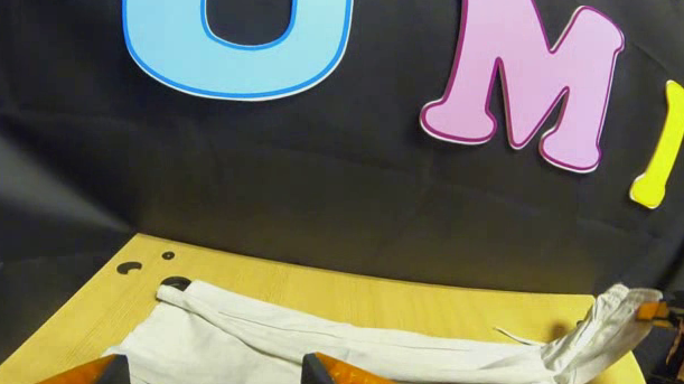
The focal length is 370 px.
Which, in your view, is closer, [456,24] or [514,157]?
[456,24]

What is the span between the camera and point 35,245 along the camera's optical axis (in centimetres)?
49.3

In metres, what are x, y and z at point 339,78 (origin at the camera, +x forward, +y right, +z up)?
(0.431, 0.005, 0.158)

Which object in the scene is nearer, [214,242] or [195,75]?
[195,75]

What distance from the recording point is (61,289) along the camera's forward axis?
540mm

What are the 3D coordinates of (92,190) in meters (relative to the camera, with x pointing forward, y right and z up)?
(0.511, -0.426, 0.005)

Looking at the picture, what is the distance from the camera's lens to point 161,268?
0.541m

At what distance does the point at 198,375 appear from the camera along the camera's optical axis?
1.167 ft

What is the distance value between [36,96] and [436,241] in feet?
2.330

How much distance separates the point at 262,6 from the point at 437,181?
14.01 inches

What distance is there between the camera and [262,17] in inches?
14.93

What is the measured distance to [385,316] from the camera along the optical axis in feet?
1.848

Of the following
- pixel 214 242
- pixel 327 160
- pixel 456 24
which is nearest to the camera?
pixel 456 24

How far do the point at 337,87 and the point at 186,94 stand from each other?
0.649ft

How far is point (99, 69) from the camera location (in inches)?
15.29

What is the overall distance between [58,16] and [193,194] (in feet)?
1.263

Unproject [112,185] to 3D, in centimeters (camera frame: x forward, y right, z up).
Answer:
(50.8, -37.7, 1.5)

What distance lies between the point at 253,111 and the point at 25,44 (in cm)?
38.7

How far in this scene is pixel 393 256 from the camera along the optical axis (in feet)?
2.008

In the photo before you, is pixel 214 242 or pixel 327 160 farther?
pixel 214 242

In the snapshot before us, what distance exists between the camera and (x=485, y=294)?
26.56 inches

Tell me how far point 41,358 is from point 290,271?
1.438 feet

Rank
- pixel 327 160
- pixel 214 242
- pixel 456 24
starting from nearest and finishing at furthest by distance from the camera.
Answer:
pixel 456 24 < pixel 327 160 < pixel 214 242
